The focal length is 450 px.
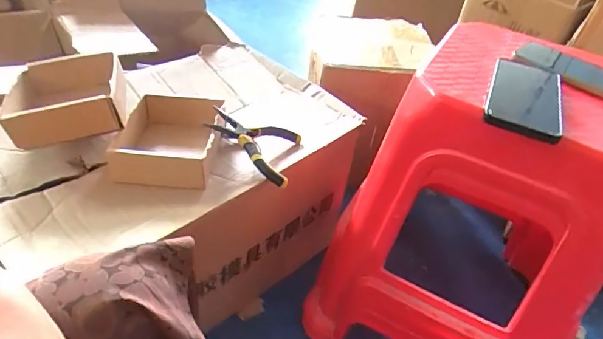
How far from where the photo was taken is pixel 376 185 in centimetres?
61.5

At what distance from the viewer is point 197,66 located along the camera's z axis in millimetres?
859

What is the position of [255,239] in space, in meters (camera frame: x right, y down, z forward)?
(-0.073, 0.111, 0.708)

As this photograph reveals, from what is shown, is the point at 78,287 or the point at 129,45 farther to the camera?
the point at 129,45

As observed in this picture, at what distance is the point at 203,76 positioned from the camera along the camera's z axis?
0.85 metres

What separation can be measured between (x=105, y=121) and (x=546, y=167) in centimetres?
54.6

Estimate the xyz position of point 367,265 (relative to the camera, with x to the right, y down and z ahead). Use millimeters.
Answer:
(99, 144, 673)

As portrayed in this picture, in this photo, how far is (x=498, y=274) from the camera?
2.986 ft

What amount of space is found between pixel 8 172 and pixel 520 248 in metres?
0.96

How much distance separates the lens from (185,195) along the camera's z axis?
0.60 meters

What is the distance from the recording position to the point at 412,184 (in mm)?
573

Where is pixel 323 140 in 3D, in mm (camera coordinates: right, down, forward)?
(36, -48, 740)

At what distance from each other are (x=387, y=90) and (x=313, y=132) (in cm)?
27.8

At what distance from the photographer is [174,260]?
1.344 ft

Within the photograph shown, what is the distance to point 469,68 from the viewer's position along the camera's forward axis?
595 mm

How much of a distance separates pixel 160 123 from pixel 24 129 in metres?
0.20

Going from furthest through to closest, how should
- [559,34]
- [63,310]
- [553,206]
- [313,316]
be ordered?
1. [559,34]
2. [313,316]
3. [553,206]
4. [63,310]

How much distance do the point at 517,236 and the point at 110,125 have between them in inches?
32.89

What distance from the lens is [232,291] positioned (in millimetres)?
740

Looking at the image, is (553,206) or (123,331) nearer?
(123,331)

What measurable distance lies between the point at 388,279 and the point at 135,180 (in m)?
0.39

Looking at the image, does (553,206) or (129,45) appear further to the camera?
(129,45)

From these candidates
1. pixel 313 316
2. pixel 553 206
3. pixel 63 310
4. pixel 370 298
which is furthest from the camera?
pixel 313 316
